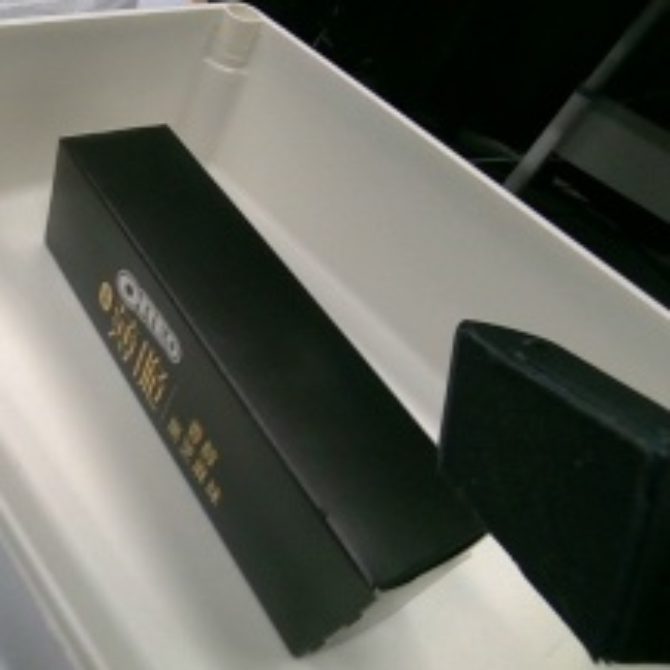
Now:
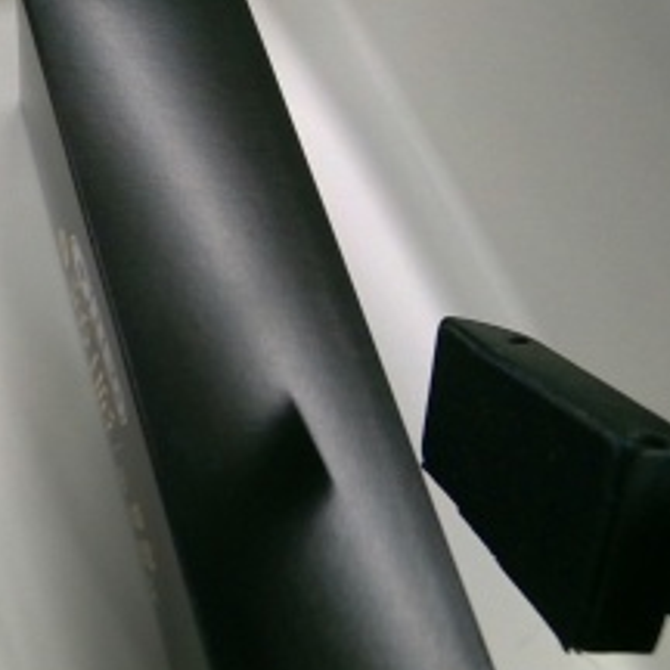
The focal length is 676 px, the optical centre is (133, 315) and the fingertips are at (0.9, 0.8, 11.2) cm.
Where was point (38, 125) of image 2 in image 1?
[68, 240]
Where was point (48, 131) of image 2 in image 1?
[89, 228]
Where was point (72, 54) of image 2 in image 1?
[109, 177]
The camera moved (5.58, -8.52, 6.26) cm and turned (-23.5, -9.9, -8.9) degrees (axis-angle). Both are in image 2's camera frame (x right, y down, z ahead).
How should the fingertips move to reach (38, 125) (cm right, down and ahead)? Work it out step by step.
Same point in image 1: (68, 240)
Lens distortion: small
Without the rotation = (68, 240) rotated by (23.5, 9.9, 8.9) degrees = (224, -73)
Disparity in y = -73 - 125 = -198 px
Pixels from centre = -73 - 315 = -388 px
Depth = (focal length × move down - pixels from centre × move ahead) / disparity = (676 × (-8.52) - (-388) × 6.26) / (-198) = (-5759.52 - (-2428.88)) / (-198) = -3330.64 / (-198) = 16.8 cm
Right of the camera = (x - centre x) × depth / focal length = (38 - 133) × 16.8 / 676 = -2.4 cm
Down from the camera = (y - centre y) × depth / focal length = (125 - 315) × 16.8 / 676 = -4.7 cm
Offset = (right, down, depth) - fingertips = (-2.4, -4.7, 16.8) - (0.9, 0.8, 11.2) = (-3.3, -5.5, 5.6) cm
Between the fingers? no
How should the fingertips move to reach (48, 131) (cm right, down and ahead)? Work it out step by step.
Same point in image 1: (89, 228)
Lens distortion: small
Without the rotation = (89, 228) rotated by (23.5, 9.9, 8.9) degrees = (250, -87)
Disparity in y = -87 - 131 = -218 px
Pixels from centre = -87 - 315 = -402 px
Depth = (focal length × move down - pixels from centre × move ahead) / disparity = (676 × (-8.52) - (-402) × 6.26) / (-218) = (-5759.52 - (-2516.52)) / (-218) = -3243 / (-218) = 14.9 cm
Right of the camera = (x - centre x) × depth / focal length = (48 - 133) × 14.9 / 676 = -1.9 cm
Down from the camera = (y - centre y) × depth / focal length = (131 - 315) × 14.9 / 676 = -4.1 cm
Offset = (right, down, depth) - fingertips = (-1.9, -4.1, 14.9) - (0.9, 0.8, 11.2) = (-2.8, -4.9, 3.7) cm
Between the fingers? no
